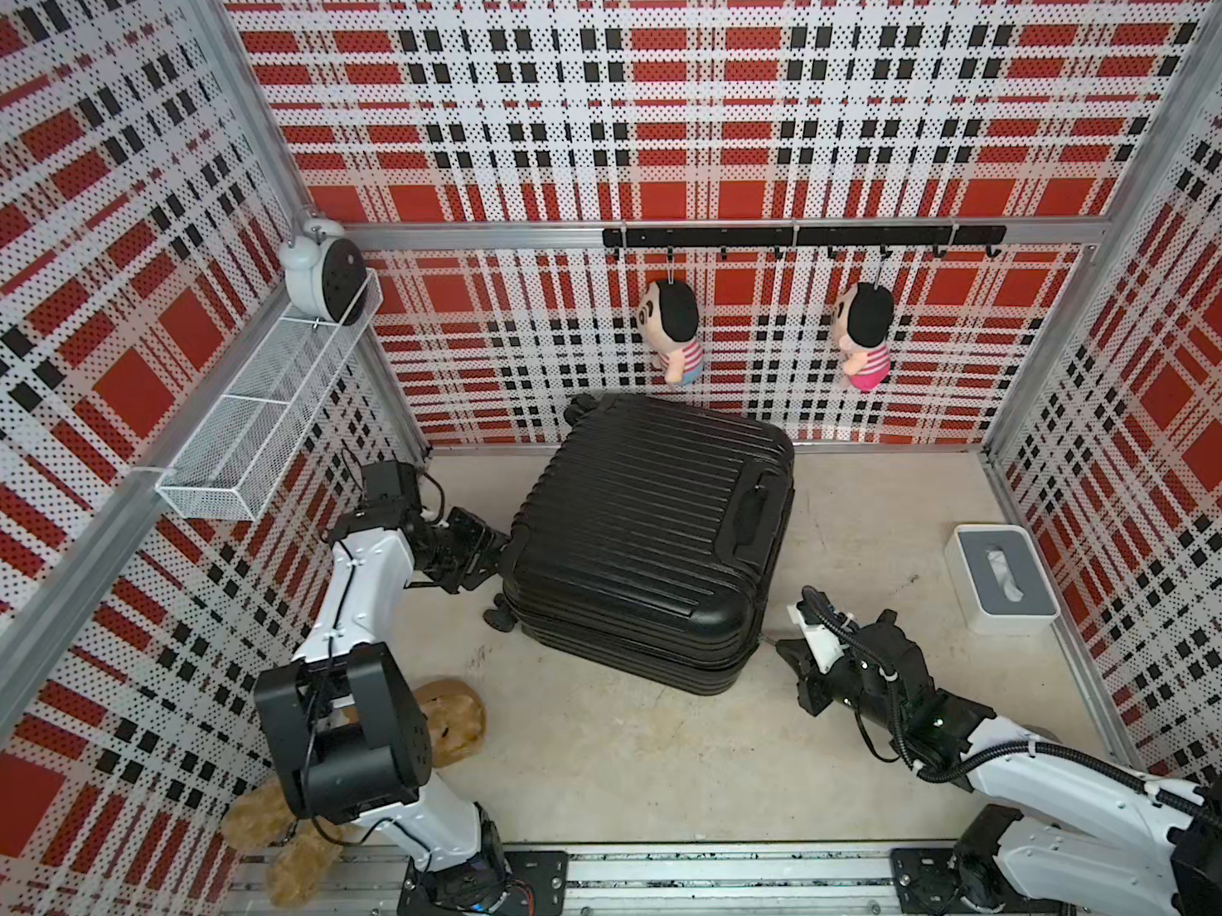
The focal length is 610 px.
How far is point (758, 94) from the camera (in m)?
0.79
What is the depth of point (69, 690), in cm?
56.2
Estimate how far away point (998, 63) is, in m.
0.77
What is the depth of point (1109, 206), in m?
0.90
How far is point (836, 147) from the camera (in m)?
0.84
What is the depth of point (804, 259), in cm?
98.1
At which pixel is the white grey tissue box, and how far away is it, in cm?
(1001, 585), 97.0 cm
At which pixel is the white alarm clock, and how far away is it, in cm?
(326, 271), 79.5 cm
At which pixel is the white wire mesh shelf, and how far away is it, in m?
(237, 458), 0.705 m
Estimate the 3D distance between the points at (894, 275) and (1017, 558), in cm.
51.3
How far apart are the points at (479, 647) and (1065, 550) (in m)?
1.01
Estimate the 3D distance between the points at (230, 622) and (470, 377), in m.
0.58
